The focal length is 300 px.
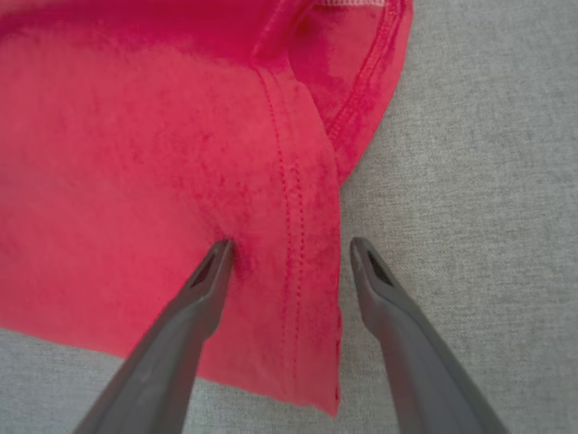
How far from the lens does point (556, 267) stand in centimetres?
10.0

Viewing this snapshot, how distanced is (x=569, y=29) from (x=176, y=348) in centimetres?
19.1

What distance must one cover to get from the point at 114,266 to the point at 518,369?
6.53 inches

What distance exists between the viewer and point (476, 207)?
0.361 ft

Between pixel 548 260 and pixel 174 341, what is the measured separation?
0.128 m

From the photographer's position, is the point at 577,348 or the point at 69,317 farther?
the point at 69,317

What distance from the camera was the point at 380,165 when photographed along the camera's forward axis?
122 millimetres

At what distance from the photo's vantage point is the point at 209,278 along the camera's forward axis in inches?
3.47

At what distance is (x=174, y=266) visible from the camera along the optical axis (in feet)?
0.400

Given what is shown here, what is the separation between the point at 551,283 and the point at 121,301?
173 millimetres

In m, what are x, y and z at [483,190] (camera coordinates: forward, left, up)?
(0.111, -0.076, 0.010)

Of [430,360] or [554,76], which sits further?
[554,76]

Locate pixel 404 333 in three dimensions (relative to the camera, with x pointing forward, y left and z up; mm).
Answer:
(69, -29, -29)

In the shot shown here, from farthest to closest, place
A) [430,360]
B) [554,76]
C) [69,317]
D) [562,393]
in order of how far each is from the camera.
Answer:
[69,317] → [554,76] → [562,393] → [430,360]

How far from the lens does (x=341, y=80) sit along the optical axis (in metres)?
0.130

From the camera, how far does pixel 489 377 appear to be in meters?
0.099

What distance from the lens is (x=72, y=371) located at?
0.137 meters

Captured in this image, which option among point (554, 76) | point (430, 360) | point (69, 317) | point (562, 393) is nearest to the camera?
point (430, 360)

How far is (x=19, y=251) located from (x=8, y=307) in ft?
0.113

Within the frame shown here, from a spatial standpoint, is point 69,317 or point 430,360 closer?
point 430,360

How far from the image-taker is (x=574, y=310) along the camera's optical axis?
0.316 ft

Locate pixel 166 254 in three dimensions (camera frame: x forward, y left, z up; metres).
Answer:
(0.121, 0.050, -0.015)

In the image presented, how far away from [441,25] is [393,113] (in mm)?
48
